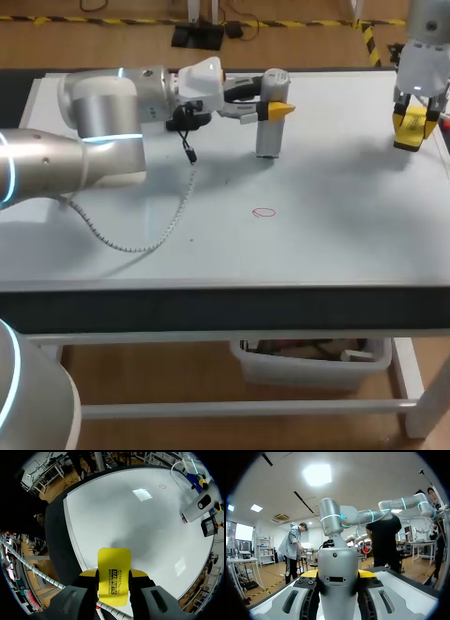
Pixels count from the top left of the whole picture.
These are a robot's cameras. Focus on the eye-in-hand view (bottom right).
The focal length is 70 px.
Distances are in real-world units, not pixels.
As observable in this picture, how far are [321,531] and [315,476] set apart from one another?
3794 millimetres

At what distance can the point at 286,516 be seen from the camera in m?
2.990

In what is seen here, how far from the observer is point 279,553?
358.3cm

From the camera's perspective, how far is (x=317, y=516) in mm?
3780

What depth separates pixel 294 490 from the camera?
1.600m

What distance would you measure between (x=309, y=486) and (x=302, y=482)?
10.88 inches

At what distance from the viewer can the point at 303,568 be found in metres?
2.227

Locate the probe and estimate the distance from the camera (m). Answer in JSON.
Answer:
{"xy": [338, 585], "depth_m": 0.069}

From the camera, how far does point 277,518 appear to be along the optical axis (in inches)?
116.28

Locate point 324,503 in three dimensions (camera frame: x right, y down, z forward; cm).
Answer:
(-7.4, -17.5, 32.8)

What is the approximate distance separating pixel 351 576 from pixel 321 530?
16.312ft

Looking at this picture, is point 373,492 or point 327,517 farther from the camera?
point 373,492

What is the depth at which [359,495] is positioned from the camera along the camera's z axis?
2.229 meters

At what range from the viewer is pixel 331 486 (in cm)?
179.8

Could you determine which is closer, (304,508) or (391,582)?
(391,582)

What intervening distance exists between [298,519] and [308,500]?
198.1 centimetres

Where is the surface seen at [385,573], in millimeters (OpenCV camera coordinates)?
(303, 231, 379)

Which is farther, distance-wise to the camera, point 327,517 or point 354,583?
point 327,517
